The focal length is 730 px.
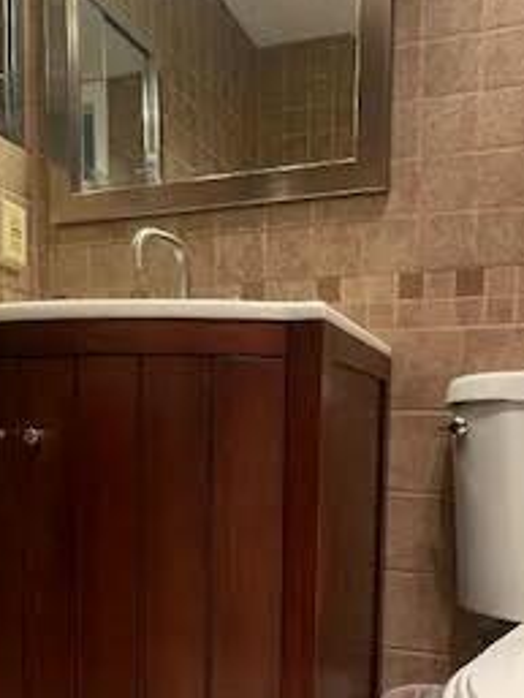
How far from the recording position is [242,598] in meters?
0.87

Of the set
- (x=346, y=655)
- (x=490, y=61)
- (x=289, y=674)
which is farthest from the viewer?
(x=490, y=61)

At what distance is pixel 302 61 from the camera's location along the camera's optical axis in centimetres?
151

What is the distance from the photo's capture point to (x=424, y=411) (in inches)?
52.7

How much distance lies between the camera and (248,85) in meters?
1.54

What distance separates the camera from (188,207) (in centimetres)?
154

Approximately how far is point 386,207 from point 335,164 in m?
0.13

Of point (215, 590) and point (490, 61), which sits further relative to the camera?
point (490, 61)

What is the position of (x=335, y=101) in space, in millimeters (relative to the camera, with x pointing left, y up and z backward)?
(-134, 429, -1475)

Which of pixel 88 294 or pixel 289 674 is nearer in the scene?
pixel 289 674

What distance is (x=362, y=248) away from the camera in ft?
4.68

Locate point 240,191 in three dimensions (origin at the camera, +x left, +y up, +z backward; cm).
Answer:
(4, 28, -150)

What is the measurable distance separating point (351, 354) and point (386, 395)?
1.00 ft

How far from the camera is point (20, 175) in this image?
164cm

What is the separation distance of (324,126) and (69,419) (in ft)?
2.69

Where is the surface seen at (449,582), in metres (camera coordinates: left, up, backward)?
(-0.34, -0.43, -1.28)

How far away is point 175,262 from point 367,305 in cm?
42

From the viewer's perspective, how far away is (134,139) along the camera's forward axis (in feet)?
5.38

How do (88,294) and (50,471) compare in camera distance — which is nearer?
(50,471)

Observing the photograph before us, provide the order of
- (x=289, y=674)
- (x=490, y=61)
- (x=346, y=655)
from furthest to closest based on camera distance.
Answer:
(x=490, y=61) > (x=346, y=655) > (x=289, y=674)

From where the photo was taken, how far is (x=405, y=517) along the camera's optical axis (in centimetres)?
132

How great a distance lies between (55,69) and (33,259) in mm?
396

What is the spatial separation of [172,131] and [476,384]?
0.84 m
